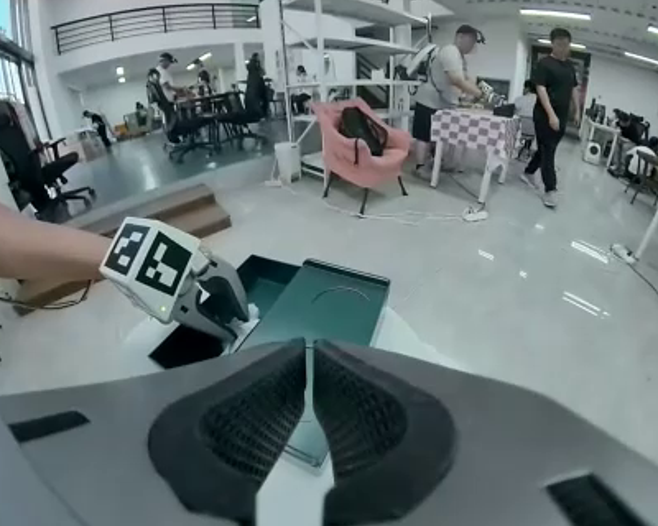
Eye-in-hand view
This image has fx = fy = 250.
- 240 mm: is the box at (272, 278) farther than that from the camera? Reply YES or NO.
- YES
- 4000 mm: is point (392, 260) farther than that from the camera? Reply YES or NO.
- NO
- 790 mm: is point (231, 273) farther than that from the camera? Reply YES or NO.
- NO
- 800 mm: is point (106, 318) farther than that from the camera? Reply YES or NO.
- YES
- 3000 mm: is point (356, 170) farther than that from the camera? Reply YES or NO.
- NO
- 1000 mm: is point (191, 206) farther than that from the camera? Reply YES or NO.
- YES
